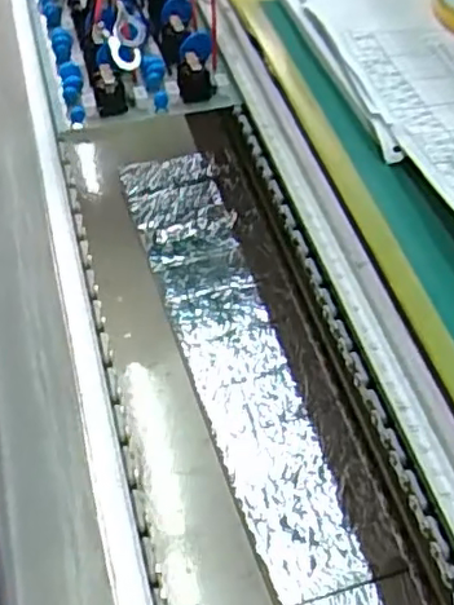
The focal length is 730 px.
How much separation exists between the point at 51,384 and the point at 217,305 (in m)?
0.186

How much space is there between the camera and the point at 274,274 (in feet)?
1.473

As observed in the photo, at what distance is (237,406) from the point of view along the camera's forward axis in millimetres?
398

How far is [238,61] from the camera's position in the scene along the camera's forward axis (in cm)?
42.5

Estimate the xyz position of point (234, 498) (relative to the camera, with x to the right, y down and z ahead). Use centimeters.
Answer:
(0.4, 9.9, 35.8)

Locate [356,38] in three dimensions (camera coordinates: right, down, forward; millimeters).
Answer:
(71, -142, 417)

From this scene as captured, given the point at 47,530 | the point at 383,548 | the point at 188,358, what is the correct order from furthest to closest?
the point at 188,358
the point at 383,548
the point at 47,530

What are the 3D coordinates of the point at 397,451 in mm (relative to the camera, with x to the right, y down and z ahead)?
(65, 57, 271)

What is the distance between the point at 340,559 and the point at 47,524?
0.158 meters

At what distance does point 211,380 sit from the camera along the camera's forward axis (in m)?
0.407

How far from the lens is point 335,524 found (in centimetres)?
34.7

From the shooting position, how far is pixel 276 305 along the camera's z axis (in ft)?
1.452

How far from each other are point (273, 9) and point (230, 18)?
0.025 metres

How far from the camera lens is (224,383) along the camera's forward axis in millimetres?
407

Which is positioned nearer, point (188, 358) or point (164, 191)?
point (188, 358)

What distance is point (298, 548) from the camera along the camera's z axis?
13.36 inches

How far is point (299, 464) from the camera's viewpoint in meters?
0.370

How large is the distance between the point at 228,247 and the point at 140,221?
6.3 cm

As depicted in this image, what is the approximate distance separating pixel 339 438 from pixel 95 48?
0.832ft

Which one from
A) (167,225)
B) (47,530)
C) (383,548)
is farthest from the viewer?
(167,225)

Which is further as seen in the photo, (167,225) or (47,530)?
(167,225)

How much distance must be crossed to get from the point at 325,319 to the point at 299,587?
0.410ft
